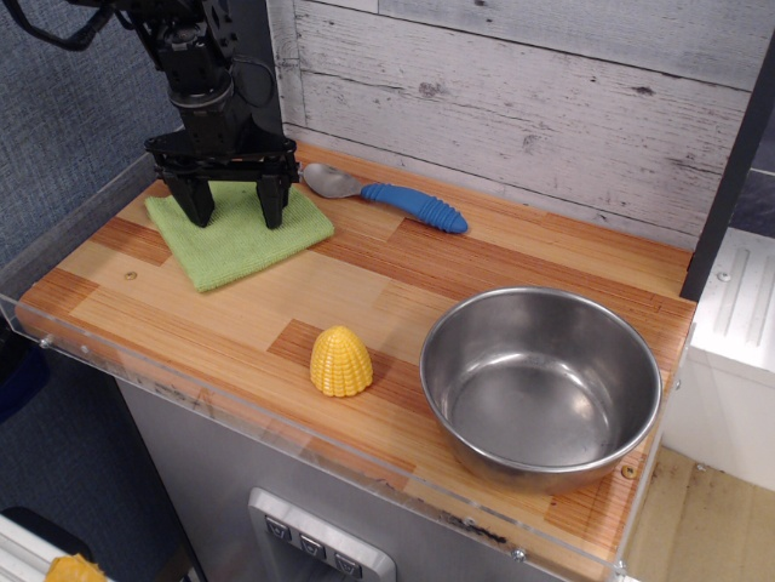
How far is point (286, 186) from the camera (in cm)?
51.9
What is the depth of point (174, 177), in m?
0.494
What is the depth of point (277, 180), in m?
0.487
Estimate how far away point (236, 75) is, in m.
0.474
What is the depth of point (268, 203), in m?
0.501
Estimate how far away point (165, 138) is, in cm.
49.3
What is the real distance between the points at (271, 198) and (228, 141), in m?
0.049
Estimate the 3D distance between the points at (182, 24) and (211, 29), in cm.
3.1
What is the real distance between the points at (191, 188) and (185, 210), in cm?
1.8
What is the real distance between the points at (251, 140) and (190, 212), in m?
0.075
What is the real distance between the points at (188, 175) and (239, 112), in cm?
5.8
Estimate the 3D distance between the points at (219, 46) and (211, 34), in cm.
1.5
